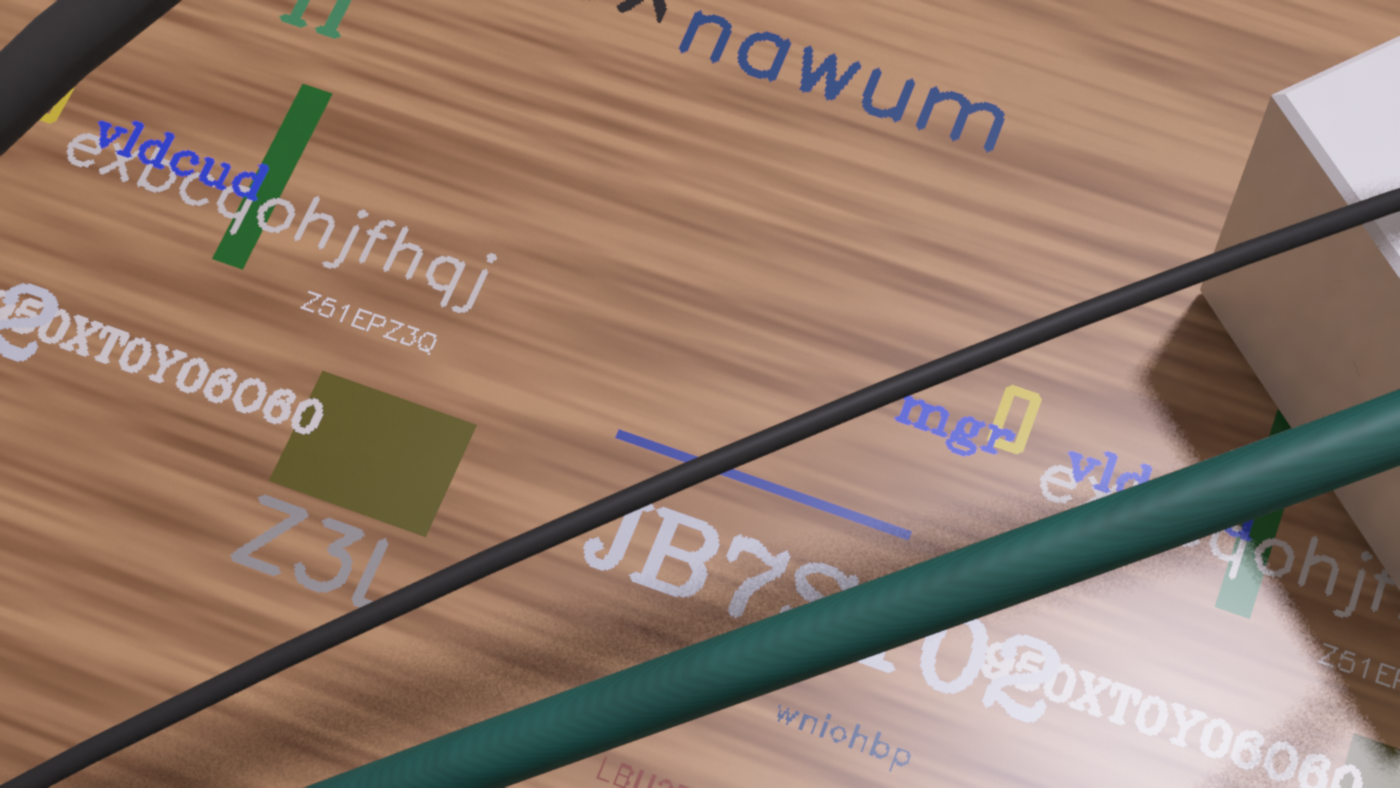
The spot at column 1296, row 118 or the spot at column 1061, row 264, which one's closer?
Answer:
spot at column 1296, row 118
The spot at column 1212, row 509 or the spot at column 612, row 489, which one's closer?
Answer:
spot at column 1212, row 509
How far does the spot at column 516, row 675 lie from the point of view of this shot in m? Leave out the unit.
Answer:
0.639
